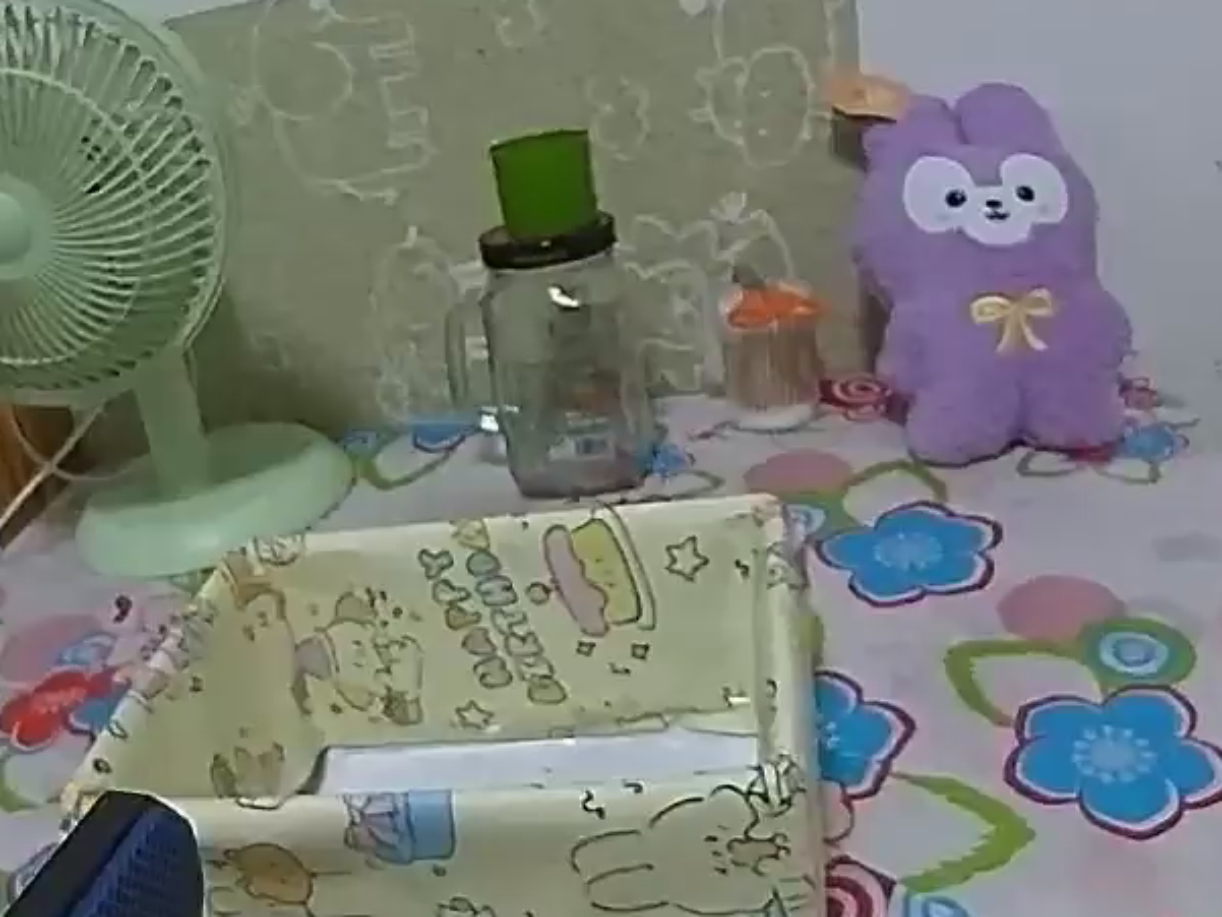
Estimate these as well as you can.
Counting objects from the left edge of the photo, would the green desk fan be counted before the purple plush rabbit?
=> yes
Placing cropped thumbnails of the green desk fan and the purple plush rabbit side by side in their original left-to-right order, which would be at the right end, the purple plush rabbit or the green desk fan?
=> the purple plush rabbit
